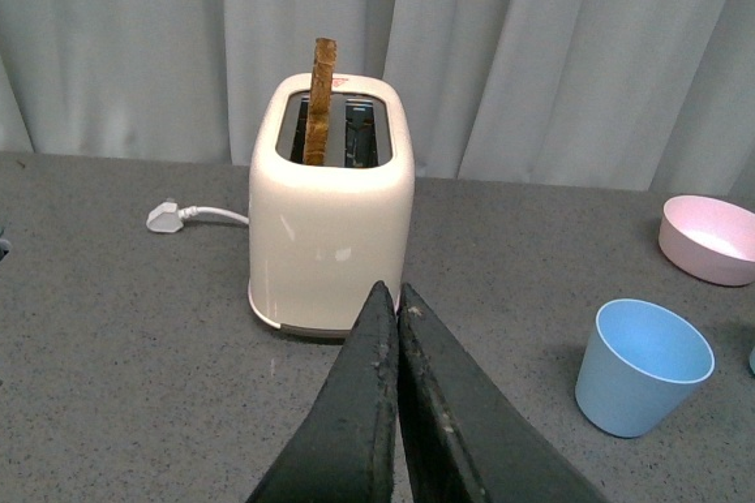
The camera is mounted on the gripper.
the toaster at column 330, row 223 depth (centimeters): 37.9
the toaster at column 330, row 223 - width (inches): 4.8
